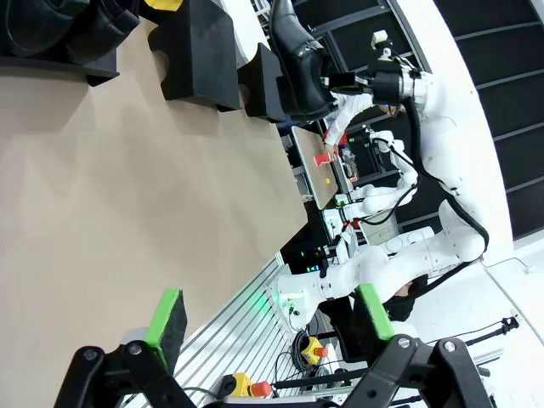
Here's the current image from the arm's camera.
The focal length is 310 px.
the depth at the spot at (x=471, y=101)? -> 0.496 m
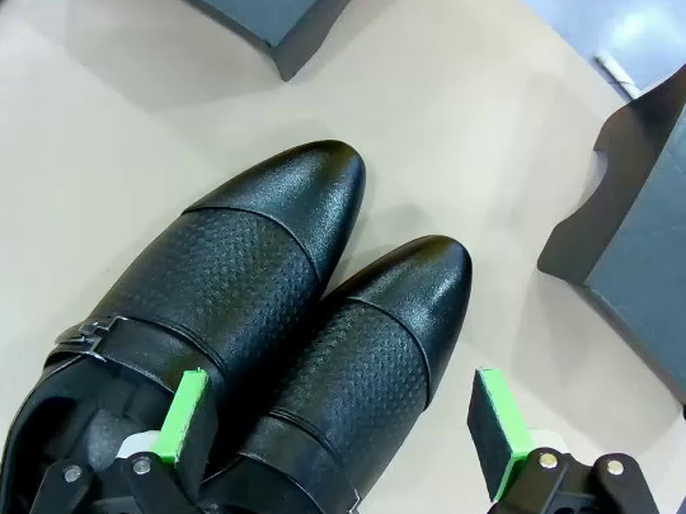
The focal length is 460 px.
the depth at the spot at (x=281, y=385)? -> 0.191 m
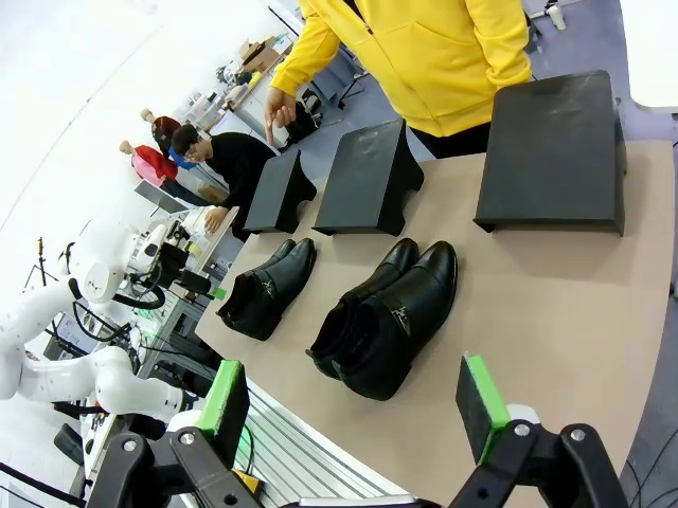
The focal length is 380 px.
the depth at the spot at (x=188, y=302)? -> 2.001 m
